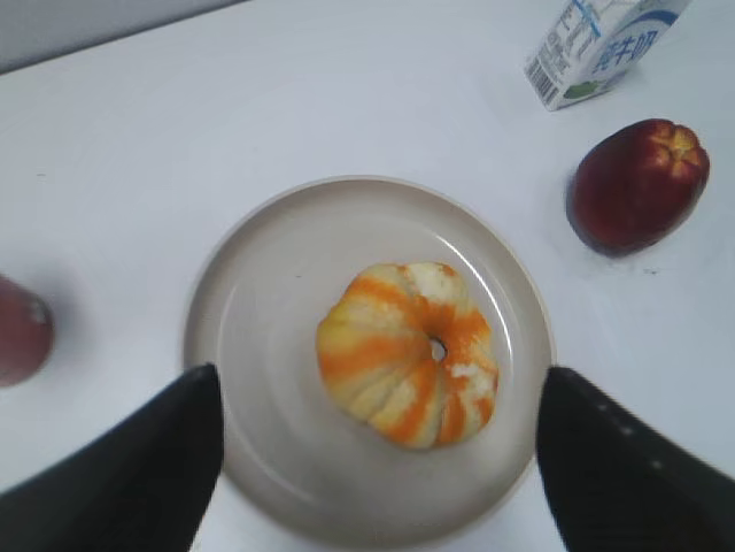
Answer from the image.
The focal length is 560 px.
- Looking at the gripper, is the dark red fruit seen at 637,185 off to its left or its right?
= right
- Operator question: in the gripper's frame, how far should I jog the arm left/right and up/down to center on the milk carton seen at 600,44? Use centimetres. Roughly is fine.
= 15 to the right, then 7 up
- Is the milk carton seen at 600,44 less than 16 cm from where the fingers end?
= No
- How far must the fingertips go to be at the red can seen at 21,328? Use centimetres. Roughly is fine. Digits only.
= 28
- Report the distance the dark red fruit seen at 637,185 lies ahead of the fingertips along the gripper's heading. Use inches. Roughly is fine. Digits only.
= 10
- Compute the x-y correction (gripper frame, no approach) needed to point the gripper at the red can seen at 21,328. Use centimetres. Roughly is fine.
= 20 to the left, then 7 down
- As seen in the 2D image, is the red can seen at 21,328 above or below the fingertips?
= Above
